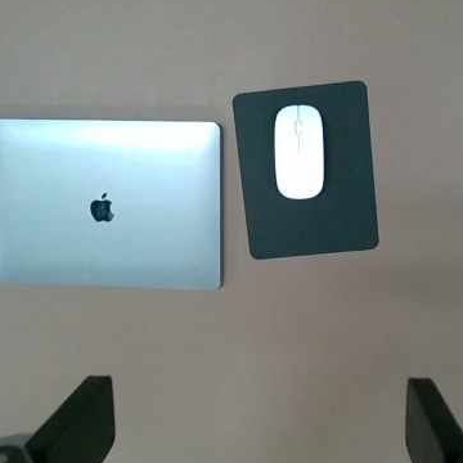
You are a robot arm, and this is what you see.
gripper aperture needed for the mouse? Reply in plain English.
It's about 58 mm across.
How long is the mouse? Reply in plain English.
Maybe 110 mm.
Camera distance of the mouse? Reply in plain English.
I'd estimate 596 mm.
